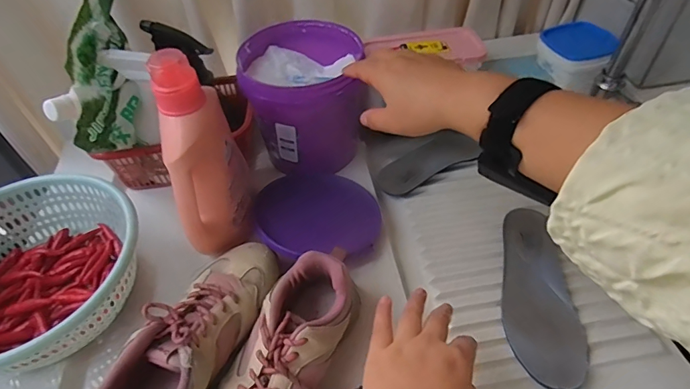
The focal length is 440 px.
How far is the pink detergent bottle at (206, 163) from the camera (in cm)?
46.9
